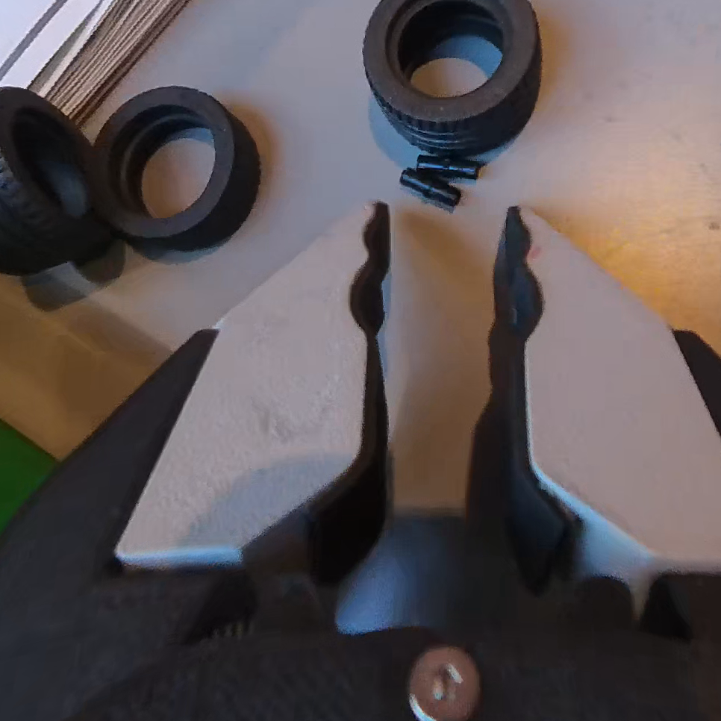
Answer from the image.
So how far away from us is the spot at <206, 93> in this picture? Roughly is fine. 16 centimeters
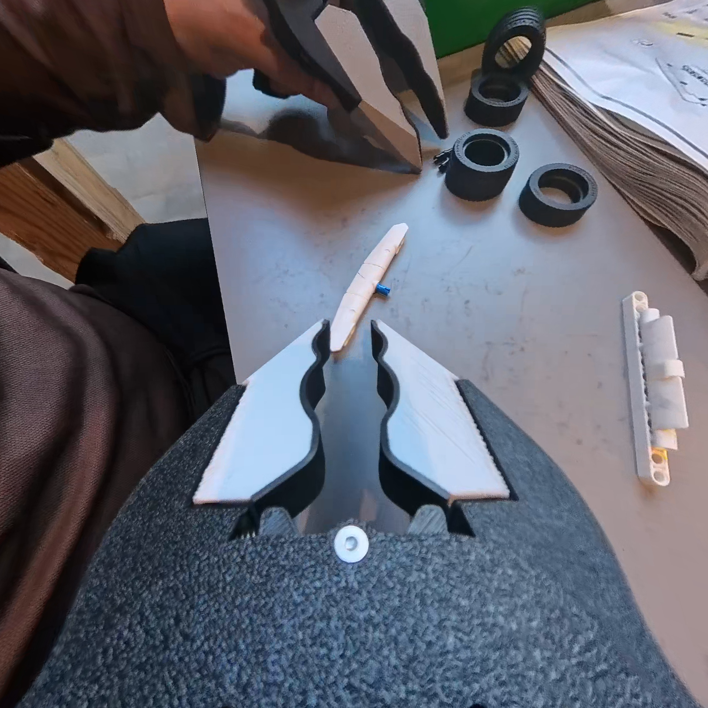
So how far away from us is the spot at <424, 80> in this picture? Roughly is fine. 20 centimeters
